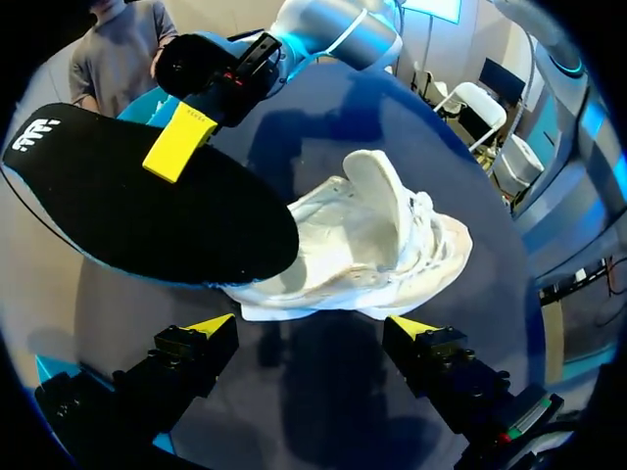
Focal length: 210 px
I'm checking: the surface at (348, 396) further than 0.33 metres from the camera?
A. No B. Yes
A
